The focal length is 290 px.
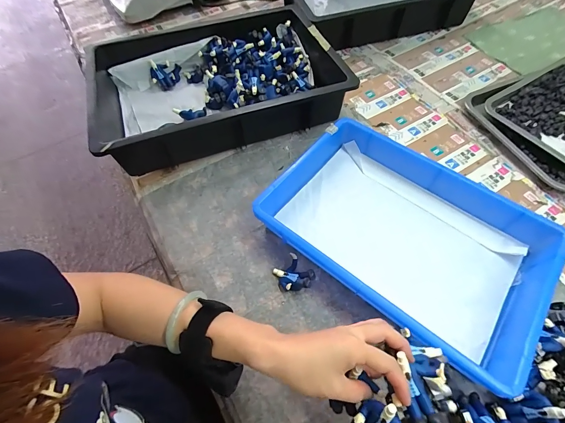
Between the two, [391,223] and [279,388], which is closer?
[279,388]

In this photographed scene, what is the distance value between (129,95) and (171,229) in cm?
38.0

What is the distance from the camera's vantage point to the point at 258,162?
54.1 cm

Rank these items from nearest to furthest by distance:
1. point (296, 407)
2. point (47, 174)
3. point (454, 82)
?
point (296, 407) → point (454, 82) → point (47, 174)

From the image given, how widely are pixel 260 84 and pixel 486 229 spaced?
1.554 ft

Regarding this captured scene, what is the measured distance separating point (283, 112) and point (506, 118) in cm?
43.5

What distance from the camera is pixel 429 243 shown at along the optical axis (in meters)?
0.456

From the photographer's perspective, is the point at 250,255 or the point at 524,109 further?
the point at 524,109

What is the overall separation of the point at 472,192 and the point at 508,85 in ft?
1.123

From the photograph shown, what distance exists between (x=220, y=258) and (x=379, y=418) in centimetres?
27.8

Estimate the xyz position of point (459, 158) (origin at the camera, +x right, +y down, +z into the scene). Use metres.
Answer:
(0.330, -0.100, 0.534)

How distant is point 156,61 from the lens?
0.633 metres

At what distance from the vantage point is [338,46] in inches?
28.37

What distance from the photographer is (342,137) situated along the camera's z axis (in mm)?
524

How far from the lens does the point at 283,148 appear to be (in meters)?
0.557

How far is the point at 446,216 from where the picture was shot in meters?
0.464

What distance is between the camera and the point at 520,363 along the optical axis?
0.310m

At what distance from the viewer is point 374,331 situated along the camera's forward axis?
28.2 cm

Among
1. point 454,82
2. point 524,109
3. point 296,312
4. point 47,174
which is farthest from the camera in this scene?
point 47,174

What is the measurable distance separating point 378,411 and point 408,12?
0.817 meters

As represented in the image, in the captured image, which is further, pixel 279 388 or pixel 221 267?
pixel 221 267

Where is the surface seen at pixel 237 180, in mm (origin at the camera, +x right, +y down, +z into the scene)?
(-79, -56, 518)

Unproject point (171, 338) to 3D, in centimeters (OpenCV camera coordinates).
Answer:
(-11.1, 12.7, 29.5)
